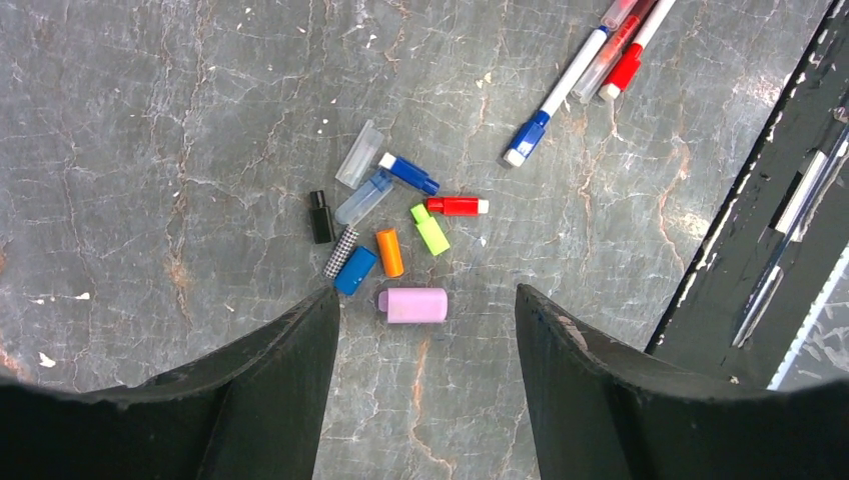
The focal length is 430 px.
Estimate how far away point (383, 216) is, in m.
0.290
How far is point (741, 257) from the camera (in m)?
0.342
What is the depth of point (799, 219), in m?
0.343
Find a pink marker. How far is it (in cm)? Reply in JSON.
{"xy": [413, 305], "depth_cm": 28.3}
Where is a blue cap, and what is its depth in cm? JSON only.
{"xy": [532, 132], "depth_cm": 28.6}
